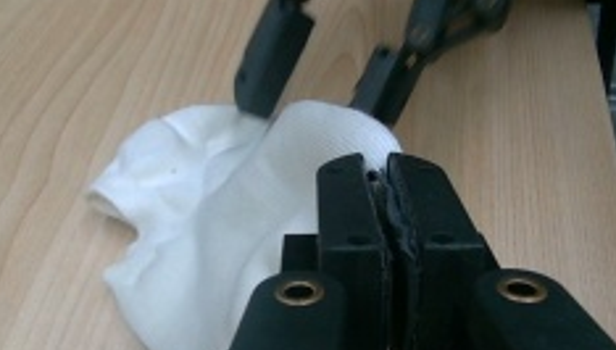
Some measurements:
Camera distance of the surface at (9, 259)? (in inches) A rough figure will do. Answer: Approximately 8 in.
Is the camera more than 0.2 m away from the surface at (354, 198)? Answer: No.
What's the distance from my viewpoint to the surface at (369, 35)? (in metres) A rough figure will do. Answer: Approximately 0.29 m.
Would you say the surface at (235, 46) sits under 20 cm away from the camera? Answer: No.
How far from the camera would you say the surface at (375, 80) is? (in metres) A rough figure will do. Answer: Approximately 0.18 m.
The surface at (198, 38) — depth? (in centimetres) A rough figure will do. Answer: Approximately 30 cm.
